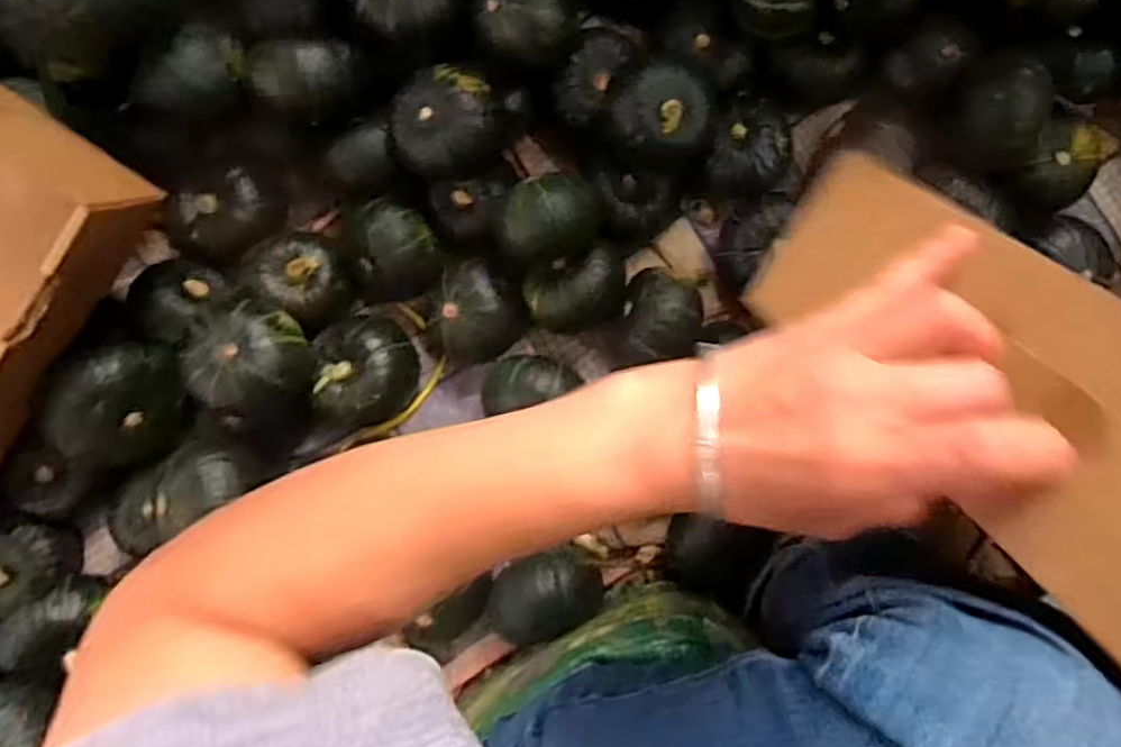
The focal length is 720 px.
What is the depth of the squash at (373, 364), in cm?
61.3
